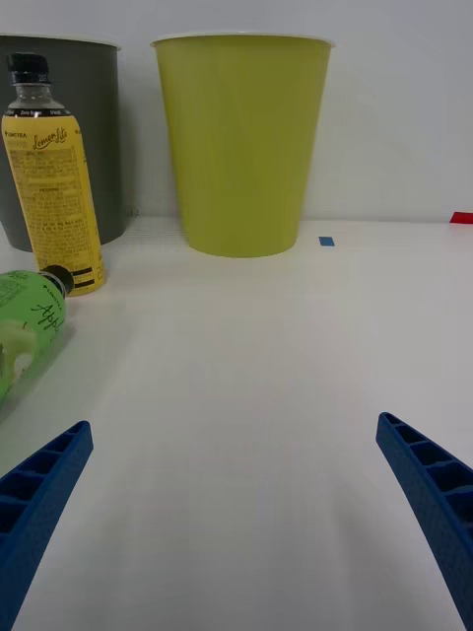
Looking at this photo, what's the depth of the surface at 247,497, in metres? ~0.201 metres
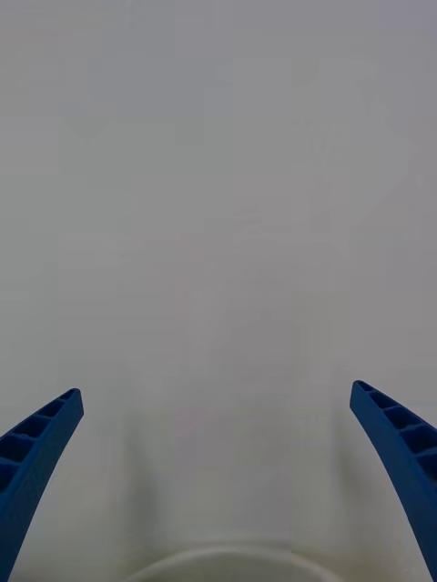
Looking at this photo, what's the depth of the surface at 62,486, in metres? ~0.219 metres
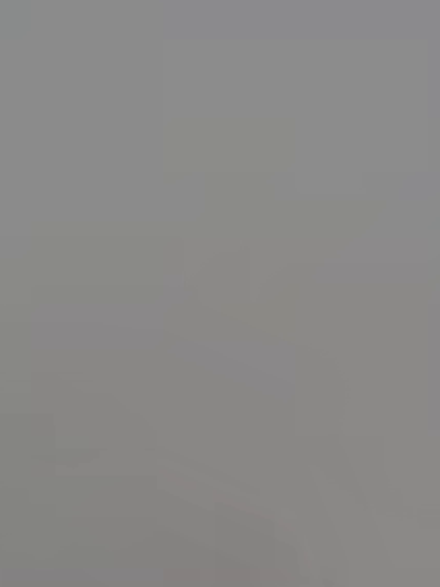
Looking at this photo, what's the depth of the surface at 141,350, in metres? ~0.281 metres
